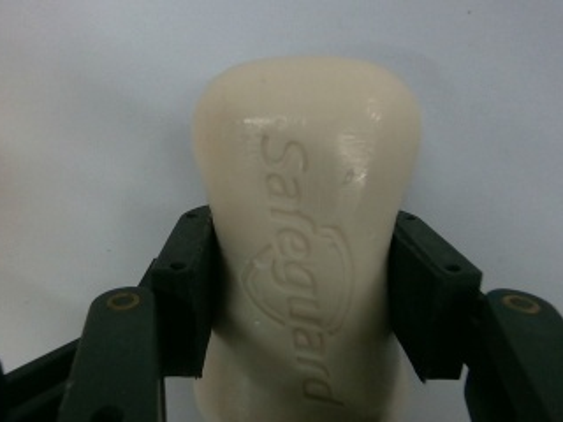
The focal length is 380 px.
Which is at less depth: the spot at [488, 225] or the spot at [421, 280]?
spot at [421, 280]
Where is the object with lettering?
Between the two gripper jaws
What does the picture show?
A cream-colored bar of Safeguard soap is held between two dark gripper jaws over a plain pale surface.
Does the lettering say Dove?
No, it says Safeguard.
